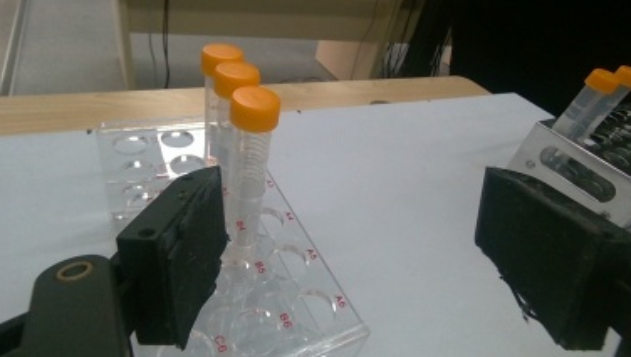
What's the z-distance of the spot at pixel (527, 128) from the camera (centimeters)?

roughly 49.2 centimetres

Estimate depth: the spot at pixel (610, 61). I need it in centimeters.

roughly 93.8 centimetres

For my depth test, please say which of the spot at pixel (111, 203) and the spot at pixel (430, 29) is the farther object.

the spot at pixel (430, 29)

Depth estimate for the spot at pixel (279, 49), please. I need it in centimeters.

roughly 235.0 centimetres

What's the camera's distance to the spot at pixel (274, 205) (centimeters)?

roughly 17.8 centimetres

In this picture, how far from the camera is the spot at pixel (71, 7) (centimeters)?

roughly 221.2 centimetres

